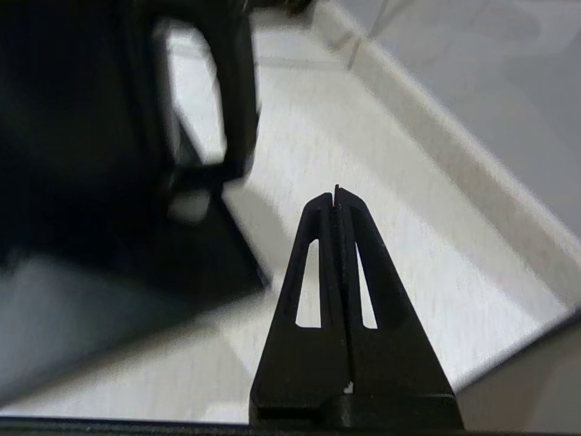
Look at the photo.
<question>How much distance separates the camera from the point at column 213, row 347?</question>
<answer>25.4 centimetres.</answer>
<question>The point at column 191, row 333 from the point at column 474, row 146, distance?</question>
<answer>33.4 centimetres.</answer>
<question>Say the depth of the point at column 577, row 318.</question>
<answer>33.3 centimetres.</answer>
<question>What depth does the camera see the point at column 515, row 187 at?</question>
<answer>37.4 centimetres.</answer>
<question>Looking at this photo, what's the depth of the point at column 344, row 118?</question>
<answer>45.3 centimetres.</answer>
<question>Estimate how far from the lens the point at column 474, row 146 is.</question>
<answer>40.3 centimetres.</answer>
